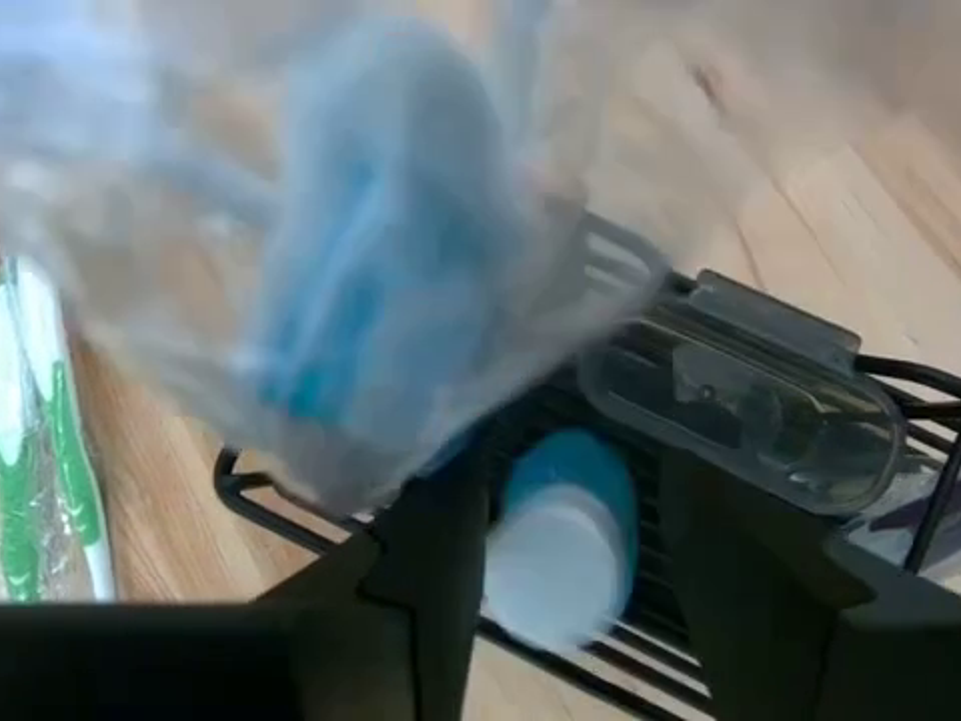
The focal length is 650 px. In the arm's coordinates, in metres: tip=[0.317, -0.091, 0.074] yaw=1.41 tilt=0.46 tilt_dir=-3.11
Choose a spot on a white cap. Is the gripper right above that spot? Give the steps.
White cap: pixel (559, 561)
Where the gripper would land: (576, 473)
Gap right in the picture ≈ -0.002 m
Gap up in the picture ≈ -0.011 m
Picture right, in the arm's axes = (cos(yaw), sin(yaw)) = (cos(1.41), sin(1.41)) = (0.160, 0.987)
Picture up, in the arm's axes = (-sin(yaw), cos(yaw)) = (-0.987, 0.160)
Move = gap right × picture right + gap up × picture up = -0.002 × (0.160, 0.987) + (-0.011) × (-0.987, 0.160) = (0.011, -0.004) m
New position = tip + move = (0.317, -0.091) + (0.011, -0.004) = (0.328, -0.095) m
Length of the move = √(0.011² + (-0.004)²) = 0.012 m
Lined up (within 0.02 m)? 0.012 < 0.02, so yes
